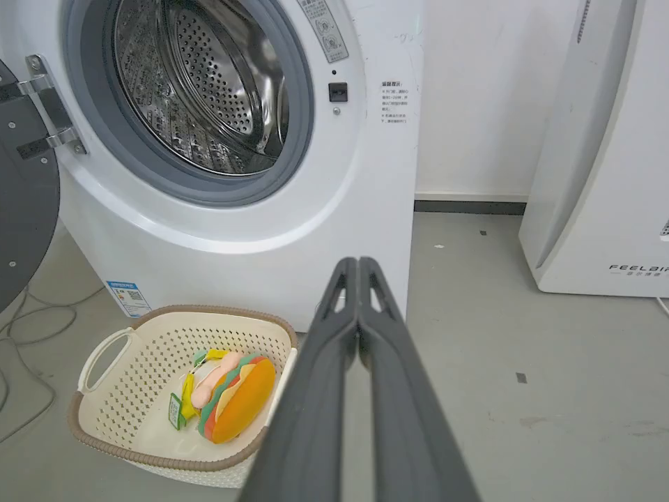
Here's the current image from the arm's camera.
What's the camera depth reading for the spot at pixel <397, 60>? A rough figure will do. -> I'd estimate 0.36 metres.
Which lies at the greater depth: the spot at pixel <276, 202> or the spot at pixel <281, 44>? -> I think the spot at pixel <276, 202>.
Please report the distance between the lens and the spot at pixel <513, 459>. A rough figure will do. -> Close to 0.51 metres.
